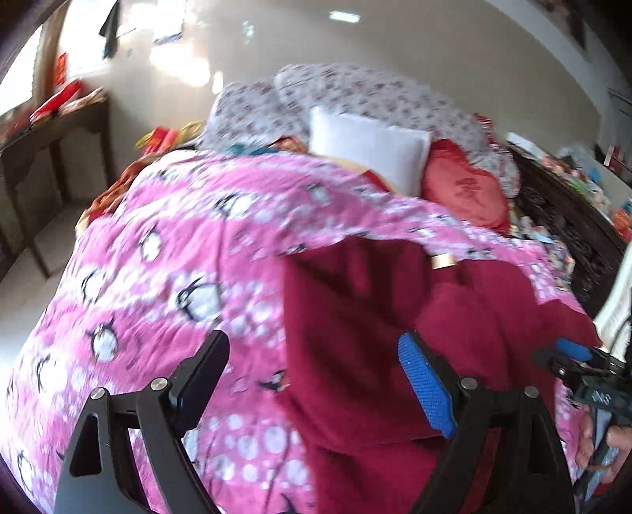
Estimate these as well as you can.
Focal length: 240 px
What is the distance between the camera and point [387, 331]?
a) 11 cm
b) 22 cm
Answer:
b
What's the range from the camera to point [252, 188]?
a) 48 cm
b) 31 cm
c) 21 cm
d) 14 cm
Answer:
b
Camera distance of point [363, 233]?
a) 34 cm
b) 60 cm
c) 20 cm
Answer:
a
In terms of depth, which comes first from the camera: point [283, 371] or point [208, 163]?
a) point [208, 163]
b) point [283, 371]
Answer:
b
What depth does the camera see point [395, 224] at?
a) 40 cm
b) 24 cm
Answer:
a
